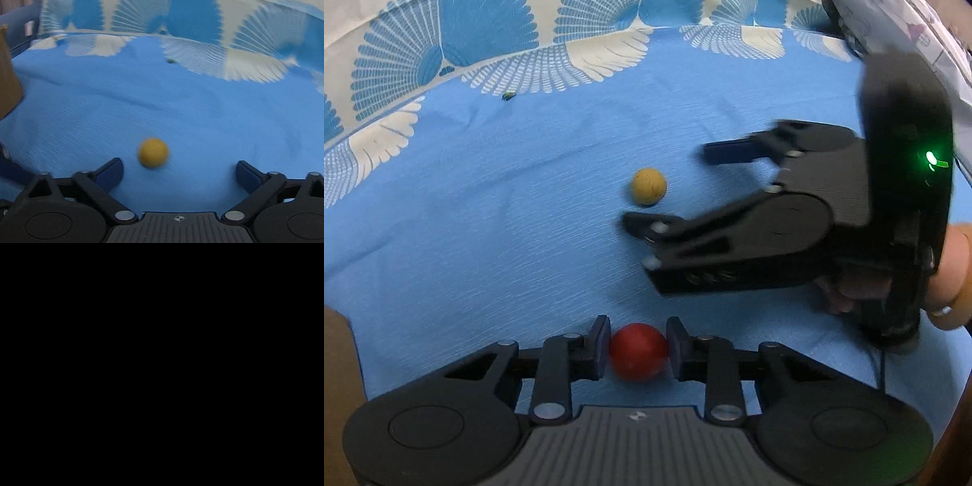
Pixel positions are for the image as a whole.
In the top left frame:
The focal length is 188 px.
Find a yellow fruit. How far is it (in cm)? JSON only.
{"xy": [153, 152], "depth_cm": 14.7}
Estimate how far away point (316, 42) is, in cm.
29.5
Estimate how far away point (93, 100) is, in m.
0.22
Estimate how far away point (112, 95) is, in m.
0.23
